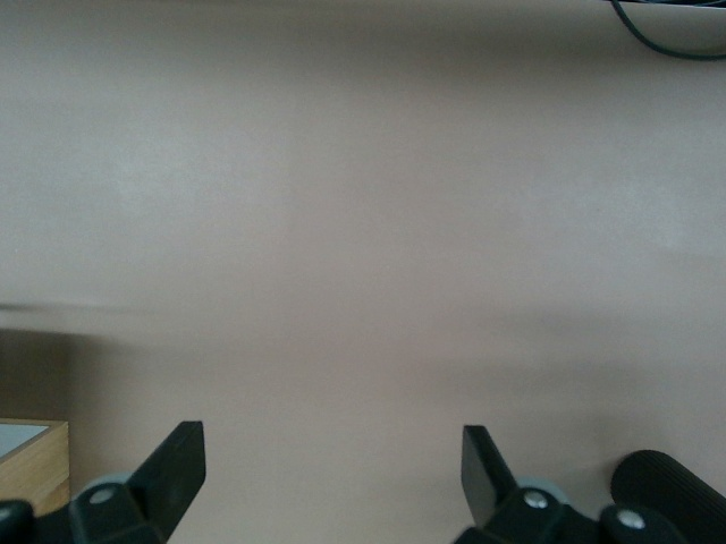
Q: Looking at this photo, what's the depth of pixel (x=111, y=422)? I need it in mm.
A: about 552 mm
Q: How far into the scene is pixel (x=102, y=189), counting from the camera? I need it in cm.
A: about 52.4 cm
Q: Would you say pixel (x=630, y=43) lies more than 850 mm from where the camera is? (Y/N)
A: N
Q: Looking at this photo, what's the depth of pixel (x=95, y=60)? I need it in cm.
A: about 50.9 cm
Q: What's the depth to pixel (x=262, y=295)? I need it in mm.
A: about 536 mm
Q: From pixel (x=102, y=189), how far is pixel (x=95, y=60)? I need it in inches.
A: about 5.9 in
